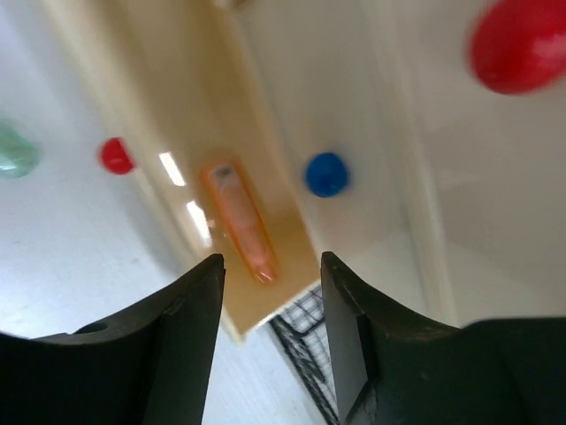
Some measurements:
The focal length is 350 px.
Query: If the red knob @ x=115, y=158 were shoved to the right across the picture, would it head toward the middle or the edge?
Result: The middle.
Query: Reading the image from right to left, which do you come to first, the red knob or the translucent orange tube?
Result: The translucent orange tube.
